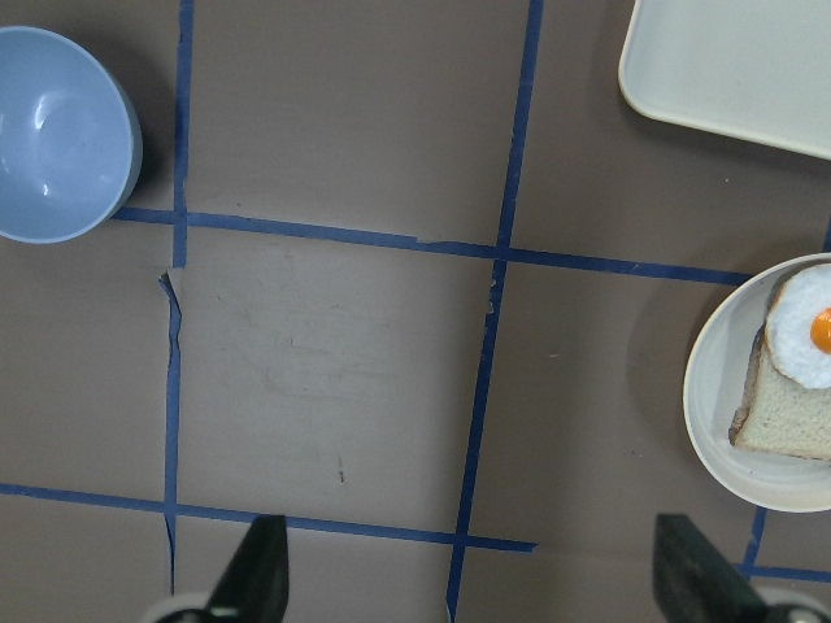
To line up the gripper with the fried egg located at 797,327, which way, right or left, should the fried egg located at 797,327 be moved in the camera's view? Left.
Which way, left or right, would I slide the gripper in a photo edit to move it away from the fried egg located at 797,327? Left.
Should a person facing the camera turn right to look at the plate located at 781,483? No.
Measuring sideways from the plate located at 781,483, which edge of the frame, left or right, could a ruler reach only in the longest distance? Left.
